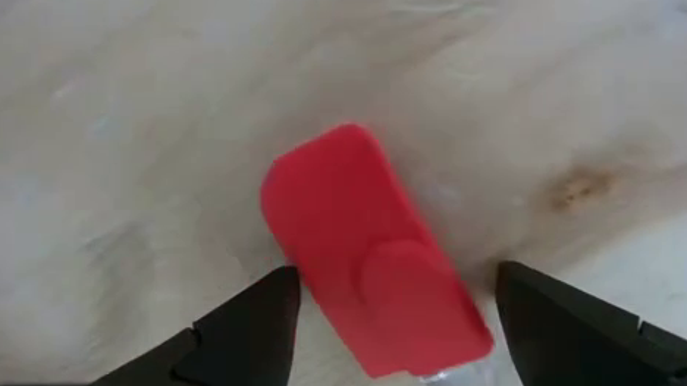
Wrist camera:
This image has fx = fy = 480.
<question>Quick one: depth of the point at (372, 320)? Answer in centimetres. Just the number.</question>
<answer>10.8</answer>
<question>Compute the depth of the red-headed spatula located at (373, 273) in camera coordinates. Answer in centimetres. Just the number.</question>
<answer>10.4</answer>
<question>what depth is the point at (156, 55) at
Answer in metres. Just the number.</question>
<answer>0.104</answer>
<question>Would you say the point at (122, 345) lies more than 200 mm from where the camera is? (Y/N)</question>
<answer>N.</answer>
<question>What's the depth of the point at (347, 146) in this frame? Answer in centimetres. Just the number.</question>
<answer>9.9</answer>
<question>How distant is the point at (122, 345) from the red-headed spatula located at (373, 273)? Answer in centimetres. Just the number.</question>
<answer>7.7</answer>
